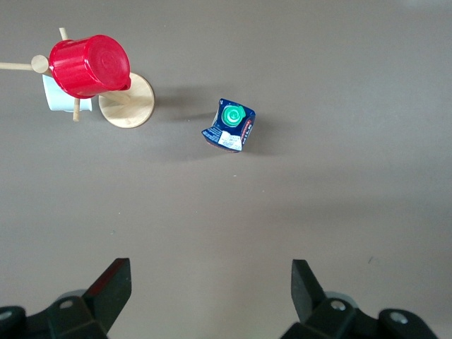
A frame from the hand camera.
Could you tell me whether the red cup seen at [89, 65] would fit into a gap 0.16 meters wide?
Yes
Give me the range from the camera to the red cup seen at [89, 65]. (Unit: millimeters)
334 millimeters
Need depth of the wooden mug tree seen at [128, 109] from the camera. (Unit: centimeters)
60.4 centimeters
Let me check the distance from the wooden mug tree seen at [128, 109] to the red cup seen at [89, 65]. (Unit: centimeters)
27.5 centimeters
